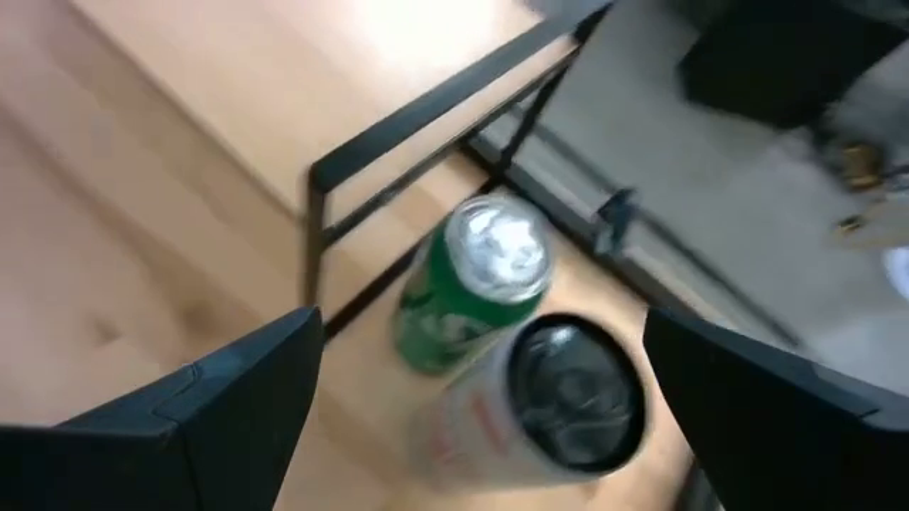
> Sideways adjustment for the white can at (547, 391) in cm? Roughly is fine. Reply in plain English.
Around 2 cm to the right.
> What distance along the pointing axis separates the jaws from the white can at (547, 391) in cm? Roughly is fine. Reply in plain English.
About 3 cm.
> Can you confirm the jaws are lined up with the green can at (469, 284) to within 5 cm?
yes
> Ignoring left-right and up-down, how far ahead of the fingers along the tool axis is the green can at (469, 284) in cm? Roughly is fine. Reply in plain English.
I'd say 9 cm.
> Report the white can at (547, 391)'s offset above or below the gripper's aim line in the gripper's frame. Give it in cm. Roughly is fine. Reply in plain English.
Move 4 cm down.
